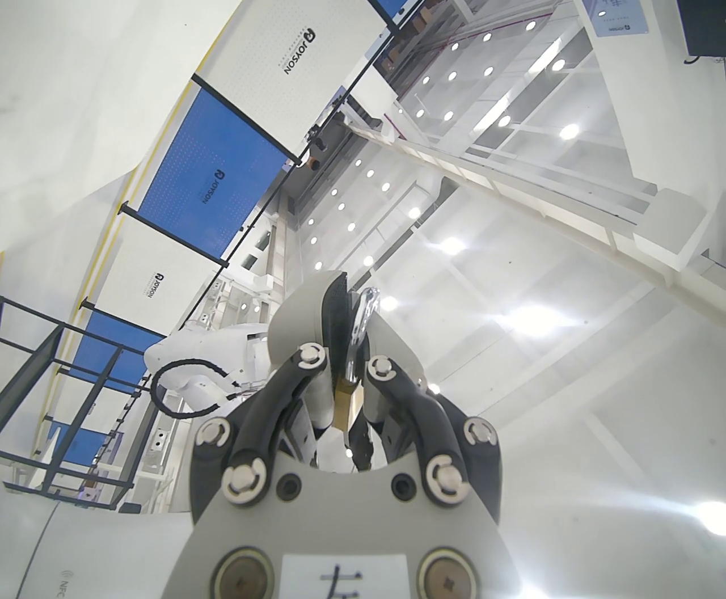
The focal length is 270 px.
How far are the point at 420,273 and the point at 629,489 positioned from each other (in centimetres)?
489.0

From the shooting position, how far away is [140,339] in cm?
384.1

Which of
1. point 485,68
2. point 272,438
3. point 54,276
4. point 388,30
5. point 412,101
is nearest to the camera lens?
point 272,438

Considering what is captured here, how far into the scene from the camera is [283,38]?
2411mm

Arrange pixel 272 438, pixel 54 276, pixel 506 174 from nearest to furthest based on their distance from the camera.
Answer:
pixel 272 438, pixel 54 276, pixel 506 174

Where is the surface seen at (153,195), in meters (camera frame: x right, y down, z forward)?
(-2.172, -1.136, 2.860)

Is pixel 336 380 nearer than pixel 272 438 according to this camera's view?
No

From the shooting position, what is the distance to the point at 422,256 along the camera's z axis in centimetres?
633.6

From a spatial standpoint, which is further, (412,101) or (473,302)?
(412,101)

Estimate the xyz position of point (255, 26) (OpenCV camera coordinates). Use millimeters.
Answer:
(-893, -2511, 2317)

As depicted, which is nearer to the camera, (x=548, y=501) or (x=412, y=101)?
(x=548, y=501)

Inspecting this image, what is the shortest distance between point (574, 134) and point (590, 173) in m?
0.89

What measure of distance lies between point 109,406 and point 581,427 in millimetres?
7468

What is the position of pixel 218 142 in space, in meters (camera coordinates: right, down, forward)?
(-1.382, -1.623, 2.724)

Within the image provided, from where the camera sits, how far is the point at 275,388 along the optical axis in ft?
0.27

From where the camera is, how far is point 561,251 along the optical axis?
483.6 cm

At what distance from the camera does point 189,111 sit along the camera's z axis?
8.266 ft

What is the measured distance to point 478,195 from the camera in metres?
6.07

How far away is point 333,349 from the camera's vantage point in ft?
0.39

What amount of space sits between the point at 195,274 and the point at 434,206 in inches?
218.40

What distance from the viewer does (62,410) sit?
4.27 metres

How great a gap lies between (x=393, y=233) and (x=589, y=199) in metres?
3.96

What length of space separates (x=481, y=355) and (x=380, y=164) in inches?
234.85
